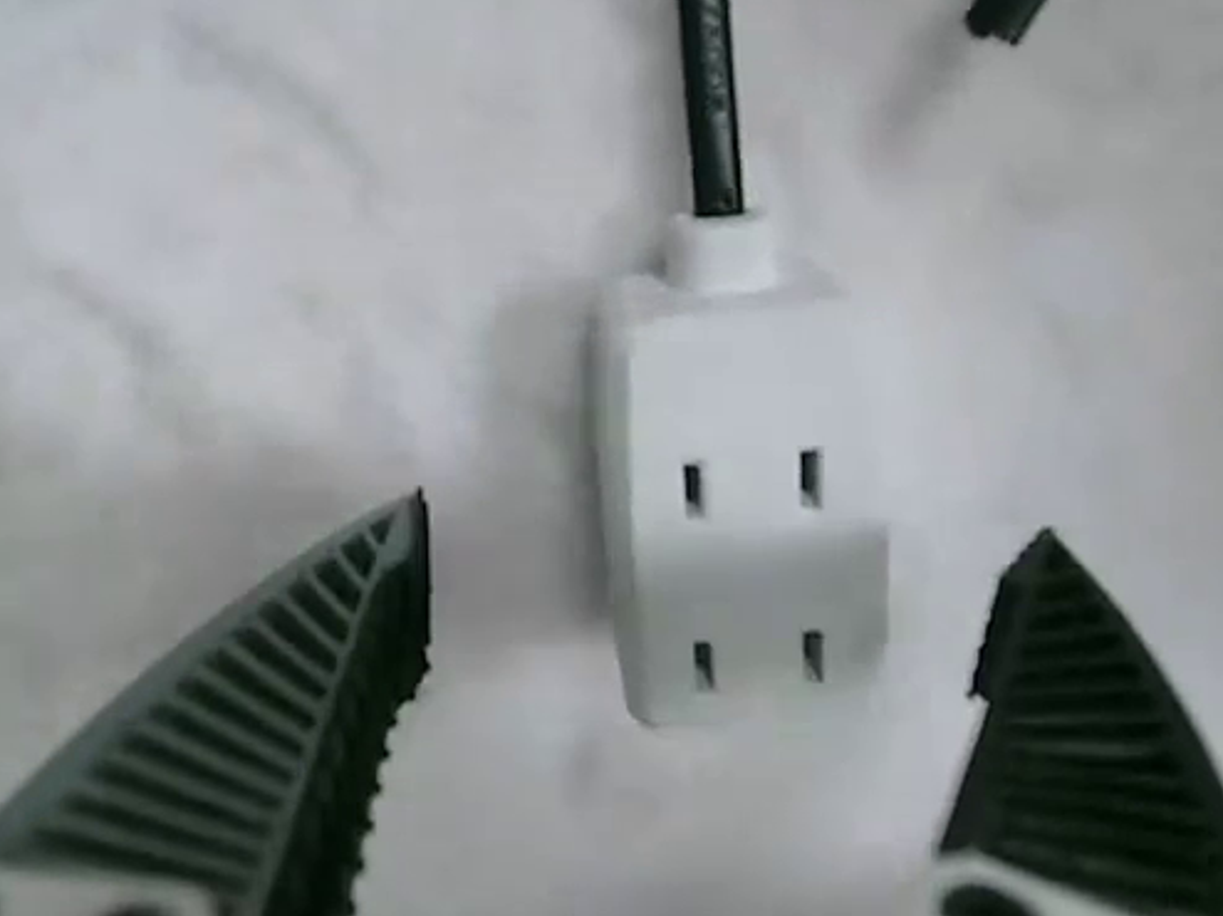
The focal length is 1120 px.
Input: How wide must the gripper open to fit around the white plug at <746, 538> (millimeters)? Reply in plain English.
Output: Measured across, the white plug at <746, 538> comes to 28 mm.
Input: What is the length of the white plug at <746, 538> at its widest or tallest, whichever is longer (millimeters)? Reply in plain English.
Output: The estimate for the length of the white plug at <746, 538> is 52 mm.
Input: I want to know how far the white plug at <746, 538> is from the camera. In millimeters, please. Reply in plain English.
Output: In camera coordinates, the white plug at <746, 538> has a depth of 120 mm.
